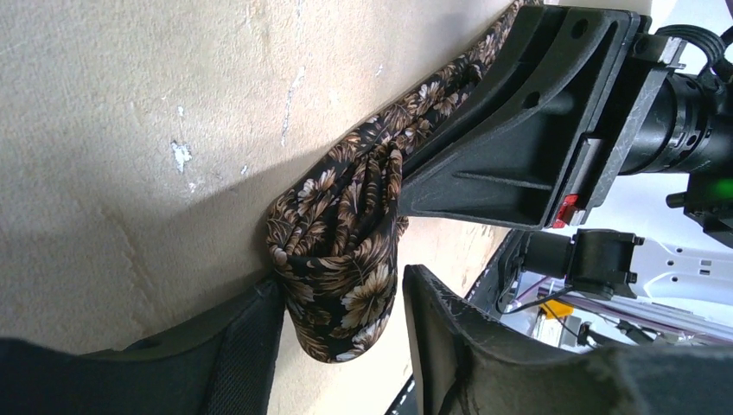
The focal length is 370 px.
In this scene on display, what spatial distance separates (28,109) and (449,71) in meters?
0.207

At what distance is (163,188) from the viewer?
0.105m

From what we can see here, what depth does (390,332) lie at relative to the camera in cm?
25.1

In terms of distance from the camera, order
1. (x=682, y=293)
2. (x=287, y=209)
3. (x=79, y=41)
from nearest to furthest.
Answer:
(x=79, y=41), (x=287, y=209), (x=682, y=293)

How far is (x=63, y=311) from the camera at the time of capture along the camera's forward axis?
0.090 metres

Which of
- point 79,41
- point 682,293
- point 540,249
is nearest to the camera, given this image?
point 79,41

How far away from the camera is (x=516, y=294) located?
590 mm

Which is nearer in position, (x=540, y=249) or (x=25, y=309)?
(x=25, y=309)

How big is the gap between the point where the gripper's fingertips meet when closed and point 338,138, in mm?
60

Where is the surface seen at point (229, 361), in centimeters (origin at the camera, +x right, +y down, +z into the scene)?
(-3.3, 3.5, 8.6)

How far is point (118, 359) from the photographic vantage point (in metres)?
0.060

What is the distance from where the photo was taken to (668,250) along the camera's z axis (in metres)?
0.426

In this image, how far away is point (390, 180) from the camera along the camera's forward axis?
0.156 m

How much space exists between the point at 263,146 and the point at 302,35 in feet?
0.143

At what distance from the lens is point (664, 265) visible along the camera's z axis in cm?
42.2

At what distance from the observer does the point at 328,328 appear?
13.0 centimetres

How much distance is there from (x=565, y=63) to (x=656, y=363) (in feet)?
0.498

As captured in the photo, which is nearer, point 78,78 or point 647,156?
point 78,78

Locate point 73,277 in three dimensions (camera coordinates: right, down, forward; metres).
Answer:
(-0.074, 0.016, 0.090)

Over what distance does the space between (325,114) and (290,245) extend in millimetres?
58

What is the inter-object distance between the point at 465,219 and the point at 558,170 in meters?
0.048

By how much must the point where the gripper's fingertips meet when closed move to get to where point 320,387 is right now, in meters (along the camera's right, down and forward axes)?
(-0.019, 0.067, 0.045)

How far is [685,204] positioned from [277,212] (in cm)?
25.0

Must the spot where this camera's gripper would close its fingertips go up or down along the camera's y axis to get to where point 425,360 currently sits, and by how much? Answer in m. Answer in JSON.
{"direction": "down", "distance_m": 0.024}

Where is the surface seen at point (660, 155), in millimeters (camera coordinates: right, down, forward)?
(146, -28, 186)

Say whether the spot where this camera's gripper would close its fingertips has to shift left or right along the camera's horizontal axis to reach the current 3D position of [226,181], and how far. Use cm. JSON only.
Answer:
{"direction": "left", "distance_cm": 4.0}
